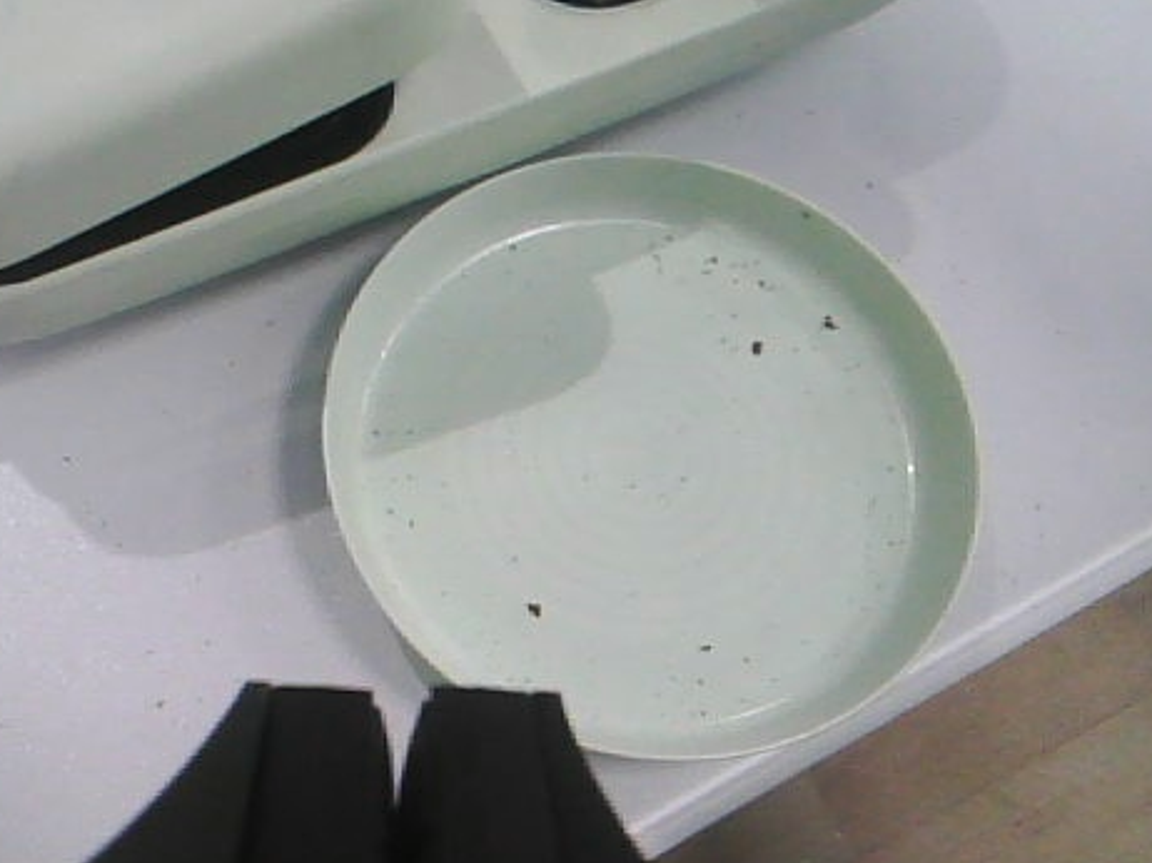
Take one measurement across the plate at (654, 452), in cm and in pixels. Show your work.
True span: about 18.6 cm
Edges: (353, 308), (951, 597)
Span in pixels = sqrt((951 - 353)^2 + (597 - 308)^2) = 664 px
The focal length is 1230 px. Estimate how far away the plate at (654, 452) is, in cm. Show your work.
Distance = focal length * true span / span in pixels = 1230 * 18.6 / 664 = 34.5 cm
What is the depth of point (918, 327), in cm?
37.2
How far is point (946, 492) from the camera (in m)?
0.358
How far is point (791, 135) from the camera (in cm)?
41.4
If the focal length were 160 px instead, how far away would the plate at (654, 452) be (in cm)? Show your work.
Distance = focal length * true span / span in pixels = 160 * 18.6 / 664 = 4.5 cm
